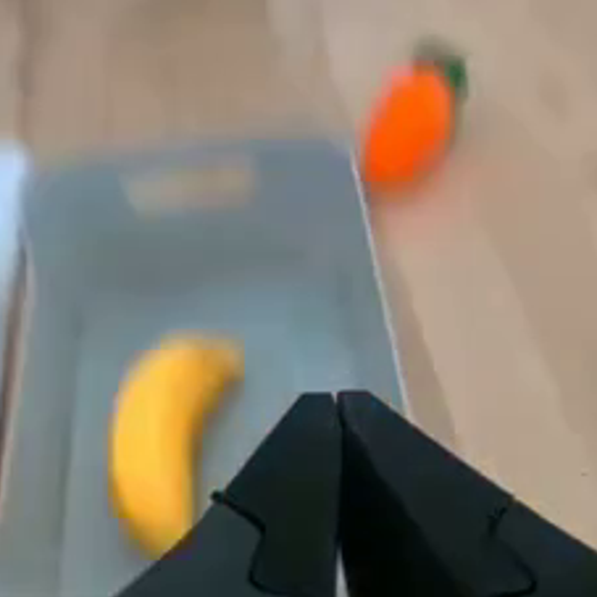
<question>If a banner gradually covered the image from the top down, which of the banana or the carrot would be hidden first? Format: JSON</question>
<answer>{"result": "the carrot"}</answer>
<question>Which side of the carrot is the inner side, facing the banana, in the image, right or left? Format: JSON</question>
<answer>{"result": "left"}</answer>
<question>After the wrist spins the camera half a turn around its viewing axis, where would the carrot be relative to the banana: left or right? Format: JSON</question>
<answer>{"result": "left"}</answer>
<question>If pixel rows were numbered from the bottom of the photo upward, which of the carrot or the banana would sit on a lower-numbered row? Format: JSON</question>
<answer>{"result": "the banana"}</answer>
